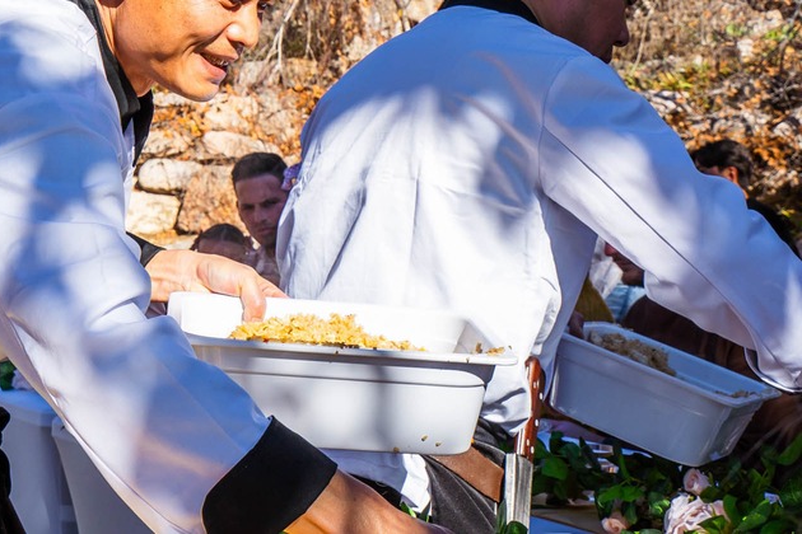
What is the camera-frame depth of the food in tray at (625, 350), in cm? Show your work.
Edges: (586, 336), (675, 372)
True size across the view ≈ 17.2 cm
Size in pixels = sqrt((675 - 586)^2 + (372 - 336)^2) = 96 px
Focal length ≈ 1210 px
Depth = focal length * true size / size in pixels = 1210 * 17.2 / 96 = 216.8 cm
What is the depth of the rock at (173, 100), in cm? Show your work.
Edges: (154, 103), (198, 103)
True size across the view ≈ 31.8 cm
Size in pixels = 198 - 154 = 44 px
Depth = focal length * true size / size in pixels = 1210 * 31.8 / 44 = 874.5 cm
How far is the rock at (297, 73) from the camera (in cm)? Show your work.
Edges: (280, 72), (318, 72)
True size across the view ≈ 28.0 cm
Size in pixels = 318 - 280 = 38 px
Depth = focal length * true size / size in pixels = 1210 * 28.0 / 38 = 891.6 cm
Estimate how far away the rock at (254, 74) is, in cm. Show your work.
Edges: (234, 85), (270, 65)
True size across the view ≈ 30.6 cm
Size in pixels = sqrt((270 - 234)^2 + (85 - 65)^2) = 41 px
Depth = focal length * true size / size in pixels = 1210 * 30.6 / 41 = 903.1 cm
